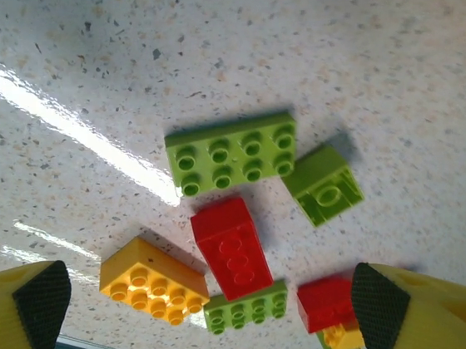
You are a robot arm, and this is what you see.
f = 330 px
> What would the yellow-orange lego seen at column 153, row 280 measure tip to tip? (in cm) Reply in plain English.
The true length of the yellow-orange lego seen at column 153, row 280, not its pixel size, is 6.7cm.
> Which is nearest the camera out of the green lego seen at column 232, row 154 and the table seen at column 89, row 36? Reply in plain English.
Between the green lego seen at column 232, row 154 and the table, the one that comes first in depth is the table.
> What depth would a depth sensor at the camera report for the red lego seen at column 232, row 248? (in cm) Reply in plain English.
The distance between the lens and the red lego seen at column 232, row 248 is 17.8cm.
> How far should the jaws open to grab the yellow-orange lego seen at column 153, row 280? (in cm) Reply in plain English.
The breadth of the yellow-orange lego seen at column 153, row 280 is about 3.6cm.
